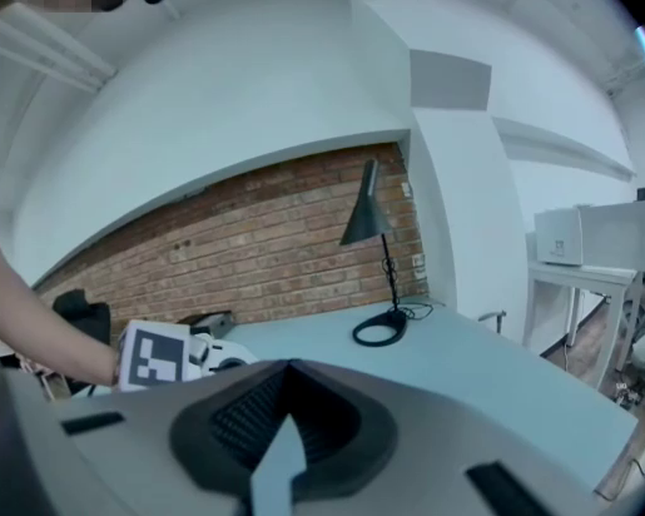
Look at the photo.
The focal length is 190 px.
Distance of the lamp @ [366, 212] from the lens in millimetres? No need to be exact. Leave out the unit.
500

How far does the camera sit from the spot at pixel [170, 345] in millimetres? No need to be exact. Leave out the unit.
130

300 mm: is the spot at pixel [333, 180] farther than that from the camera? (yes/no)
Yes

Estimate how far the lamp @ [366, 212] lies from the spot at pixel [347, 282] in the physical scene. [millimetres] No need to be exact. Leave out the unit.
365

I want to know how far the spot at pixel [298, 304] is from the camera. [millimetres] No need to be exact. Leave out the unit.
786

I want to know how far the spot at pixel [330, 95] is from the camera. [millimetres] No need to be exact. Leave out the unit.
620

